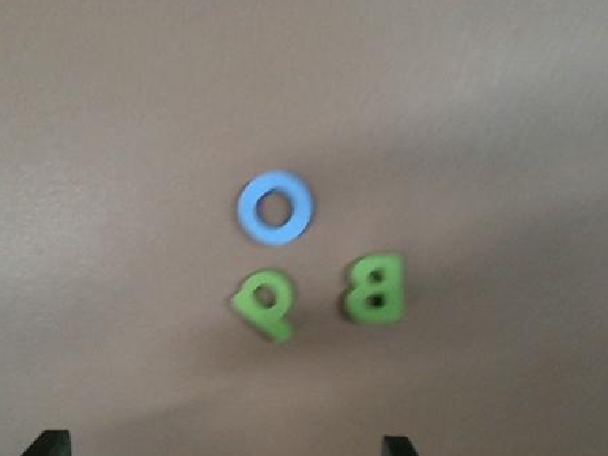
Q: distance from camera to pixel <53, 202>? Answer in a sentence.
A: The depth is 245 mm.
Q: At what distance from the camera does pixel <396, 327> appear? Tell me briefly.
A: Maybe 264 mm.
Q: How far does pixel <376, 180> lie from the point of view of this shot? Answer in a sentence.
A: Pixel <376, 180> sits about 260 mm away.
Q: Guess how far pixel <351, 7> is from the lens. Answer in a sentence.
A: It's 257 mm away.
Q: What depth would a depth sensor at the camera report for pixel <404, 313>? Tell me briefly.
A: Estimated at 264 mm.
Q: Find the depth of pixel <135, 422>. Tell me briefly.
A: About 252 mm.
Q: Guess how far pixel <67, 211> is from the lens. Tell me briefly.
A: Around 245 mm.
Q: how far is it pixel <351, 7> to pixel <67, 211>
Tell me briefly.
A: Roughly 166 mm.
